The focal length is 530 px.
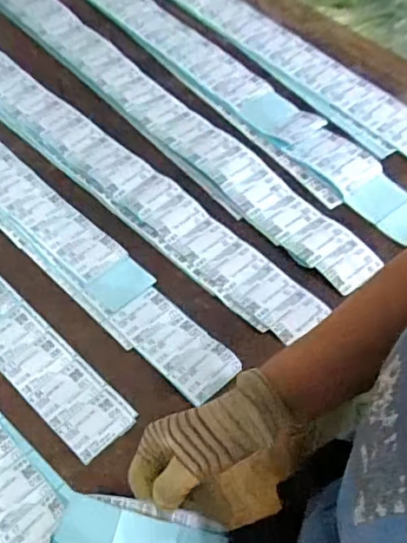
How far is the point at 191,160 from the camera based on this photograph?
765 mm

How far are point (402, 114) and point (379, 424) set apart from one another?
656 millimetres

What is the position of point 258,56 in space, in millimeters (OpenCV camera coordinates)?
(69, -298, 891)

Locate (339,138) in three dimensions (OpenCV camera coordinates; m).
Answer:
(0.172, -0.163, 0.799)

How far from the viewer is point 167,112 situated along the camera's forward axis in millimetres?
816

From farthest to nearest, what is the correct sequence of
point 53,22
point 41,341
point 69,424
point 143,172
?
point 53,22, point 143,172, point 41,341, point 69,424

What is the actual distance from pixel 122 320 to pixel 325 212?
0.302 metres

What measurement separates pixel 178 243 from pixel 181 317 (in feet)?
0.351

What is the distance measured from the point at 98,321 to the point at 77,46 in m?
0.456

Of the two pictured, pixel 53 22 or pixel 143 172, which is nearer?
pixel 143 172

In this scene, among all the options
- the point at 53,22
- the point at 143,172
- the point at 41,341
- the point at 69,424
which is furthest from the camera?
the point at 53,22

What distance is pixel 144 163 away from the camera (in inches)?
29.51

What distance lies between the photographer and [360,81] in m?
0.869

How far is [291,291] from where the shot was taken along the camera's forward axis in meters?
0.661

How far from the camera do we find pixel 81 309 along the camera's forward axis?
623 millimetres

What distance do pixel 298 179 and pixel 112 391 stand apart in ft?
1.284

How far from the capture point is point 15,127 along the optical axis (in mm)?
783

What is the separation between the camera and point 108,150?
30.32 inches

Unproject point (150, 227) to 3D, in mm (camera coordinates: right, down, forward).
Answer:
(-72, -50, 699)

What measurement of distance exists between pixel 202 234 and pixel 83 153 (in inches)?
8.17

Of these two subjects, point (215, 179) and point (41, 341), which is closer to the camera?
point (41, 341)

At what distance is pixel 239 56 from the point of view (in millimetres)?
891
